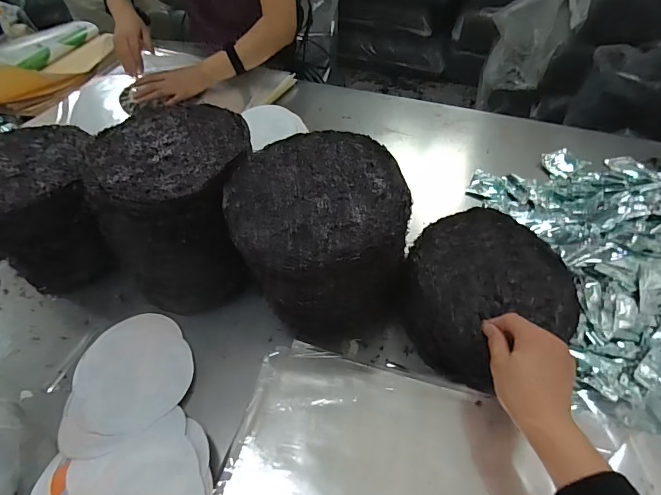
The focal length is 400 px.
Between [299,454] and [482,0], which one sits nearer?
[299,454]

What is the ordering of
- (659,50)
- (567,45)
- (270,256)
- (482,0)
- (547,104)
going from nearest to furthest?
(270,256)
(659,50)
(567,45)
(547,104)
(482,0)

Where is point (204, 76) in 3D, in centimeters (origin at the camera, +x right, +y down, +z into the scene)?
(-30.6, -41.7, 97.6)

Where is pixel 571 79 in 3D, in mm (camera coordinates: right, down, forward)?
(919, -637, 1517)

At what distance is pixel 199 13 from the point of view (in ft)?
3.39

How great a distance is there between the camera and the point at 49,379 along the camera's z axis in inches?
21.02

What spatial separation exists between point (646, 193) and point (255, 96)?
2.733ft

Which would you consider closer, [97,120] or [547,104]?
[97,120]

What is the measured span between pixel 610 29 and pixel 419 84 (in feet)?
3.98

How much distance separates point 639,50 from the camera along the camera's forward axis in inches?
51.16

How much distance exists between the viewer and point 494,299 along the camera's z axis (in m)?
0.50

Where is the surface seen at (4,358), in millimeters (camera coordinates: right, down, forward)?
(-454, 155, 558)

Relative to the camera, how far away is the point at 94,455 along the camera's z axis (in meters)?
0.46

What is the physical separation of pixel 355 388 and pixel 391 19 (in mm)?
2404

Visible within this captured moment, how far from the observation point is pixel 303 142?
0.51 metres

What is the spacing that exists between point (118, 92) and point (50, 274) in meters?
0.53

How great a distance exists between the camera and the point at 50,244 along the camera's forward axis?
592mm

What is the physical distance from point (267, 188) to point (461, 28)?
7.365 feet

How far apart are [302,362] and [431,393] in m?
0.16

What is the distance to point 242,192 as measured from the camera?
0.47 meters

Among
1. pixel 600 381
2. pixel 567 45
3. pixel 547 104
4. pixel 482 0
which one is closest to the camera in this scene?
pixel 600 381

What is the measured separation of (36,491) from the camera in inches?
16.85
